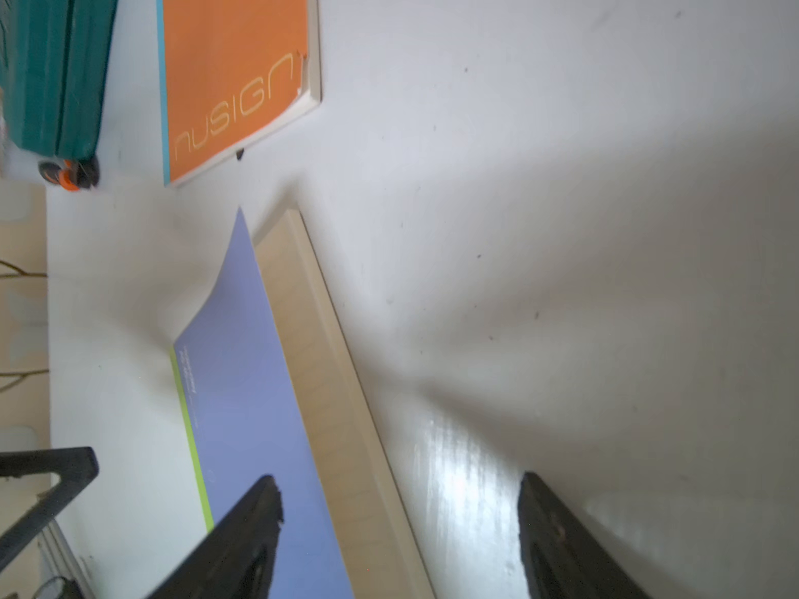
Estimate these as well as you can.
remaining end effector advance to the orange notebook at <241, 73>? (in cm)
About 13.6 centimeters
How far ahead, along the approach direction, is the green cover at <47, 37> from the gripper fingers? (in cm)
About 28.4 centimeters
Side of the green cover at <47, 37> with respect to the end effector: left or right?
Left
Before grasping the orange notebook at <241, 73>, what lateral and vertical alignment move is needed? (in cm)
Left by 7.4 centimeters / up by 10.7 centimeters
